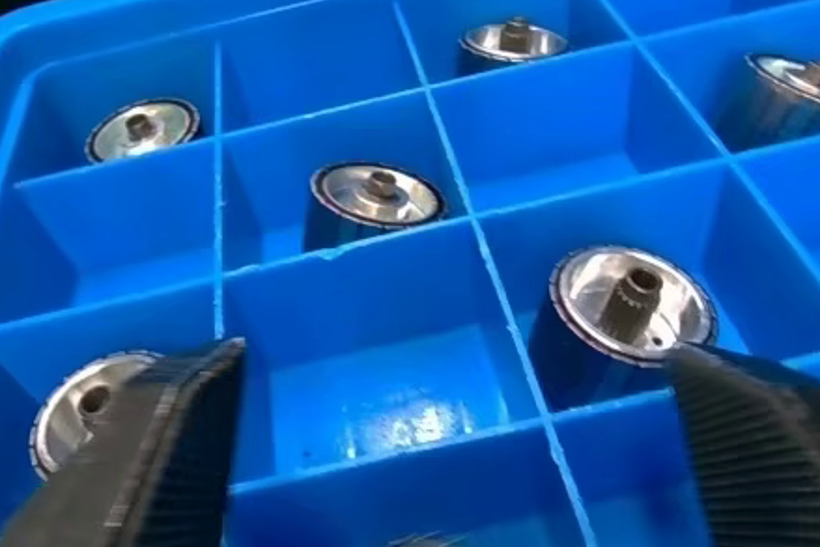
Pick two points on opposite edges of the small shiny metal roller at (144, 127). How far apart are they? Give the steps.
Actual size: about 3.1 cm
Endpoints: (87, 142), (199, 113)
Size in pixels = sqrt((199 - 87)^2 + (142 - 113)^2) = 116 px
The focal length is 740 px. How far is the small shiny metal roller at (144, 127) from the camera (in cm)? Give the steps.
Distance = focal length * actual size / size in pixels = 740 * 3.1 / 116 = 19.8 cm
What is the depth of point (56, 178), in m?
0.177
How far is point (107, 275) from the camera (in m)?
0.195
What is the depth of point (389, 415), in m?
0.164
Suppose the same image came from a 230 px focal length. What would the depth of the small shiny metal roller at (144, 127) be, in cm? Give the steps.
Distance = focal length * actual size / size in pixels = 230 * 3.1 / 116 = 6.1 cm
